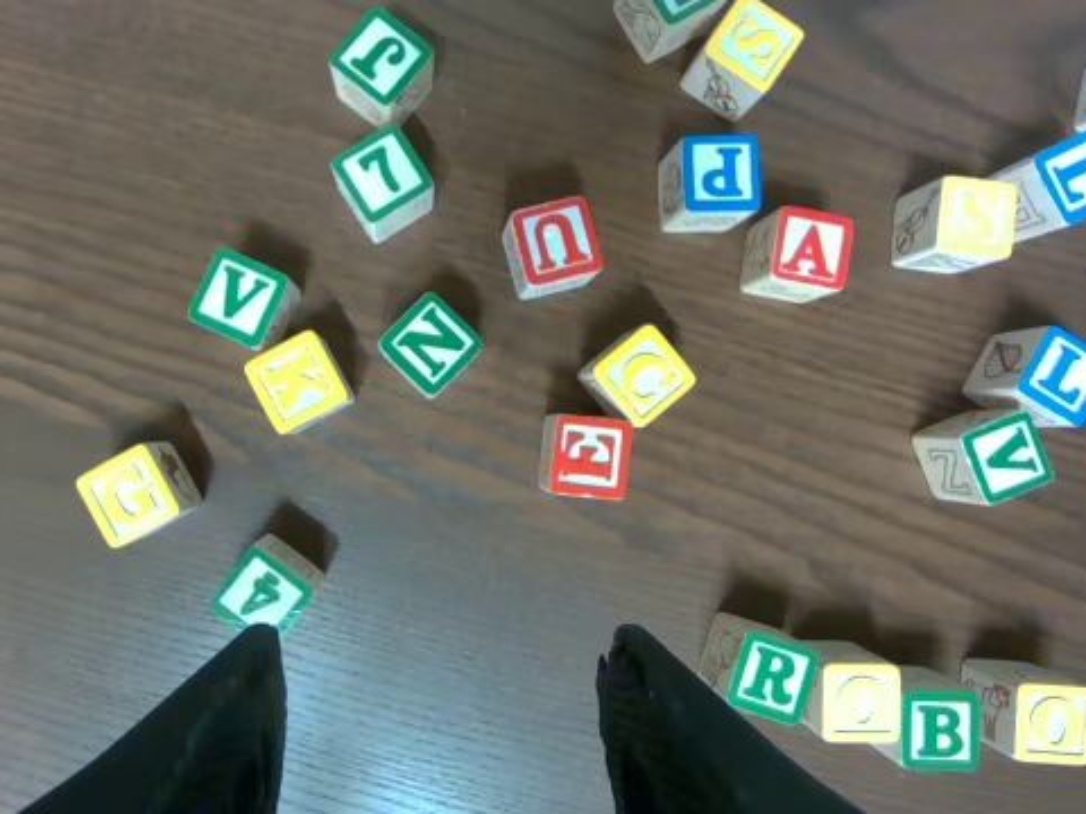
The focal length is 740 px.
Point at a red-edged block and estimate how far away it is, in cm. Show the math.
Pixel: (584, 442)
Endpoints: (543, 452), (629, 461)
Apparent size = √((629 − 543)² + (461 − 452)²) = 86 px
Actual size ≈ 3.2 cm
Distance from the camera = focal length × actual size ÷ apparent size = 740 × 3.2 ÷ 86 = 27.5 cm
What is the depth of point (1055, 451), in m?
0.312
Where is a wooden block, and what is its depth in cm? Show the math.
Pixel: (139, 489)
Endpoints: (119, 456), (158, 527)
Apparent size = √((158 − 119)² + (527 − 456)²) = 81 px
Actual size ≈ 3.0 cm
Distance from the camera = focal length × actual size ÷ apparent size = 740 × 3.0 ÷ 81 = 27.4 cm
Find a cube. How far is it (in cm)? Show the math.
Pixel: (1044, 371)
Endpoints: (1024, 408), (1062, 332)
Apparent size = √((1062 − 1024)² + (408 − 332)²) = 85 px
Actual size ≈ 3.3 cm
Distance from the camera = focal length × actual size ÷ apparent size = 740 × 3.3 ÷ 85 = 28.7 cm
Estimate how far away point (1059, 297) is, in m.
0.314
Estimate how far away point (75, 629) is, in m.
0.302
